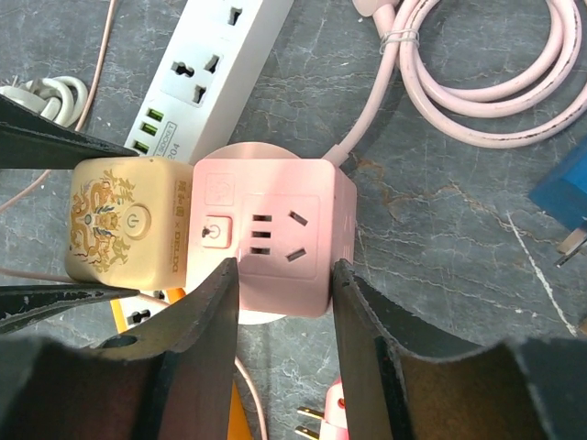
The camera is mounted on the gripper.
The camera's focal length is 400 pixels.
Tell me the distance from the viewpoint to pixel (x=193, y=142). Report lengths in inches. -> ~9.1 in
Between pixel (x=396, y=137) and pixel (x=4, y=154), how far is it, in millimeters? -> ~192 mm
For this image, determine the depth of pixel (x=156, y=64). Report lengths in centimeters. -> ~28.1 cm
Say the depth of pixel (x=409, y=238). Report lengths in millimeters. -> ~219 mm
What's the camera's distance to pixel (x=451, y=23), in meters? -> ~0.218 m
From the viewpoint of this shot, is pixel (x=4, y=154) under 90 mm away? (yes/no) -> no
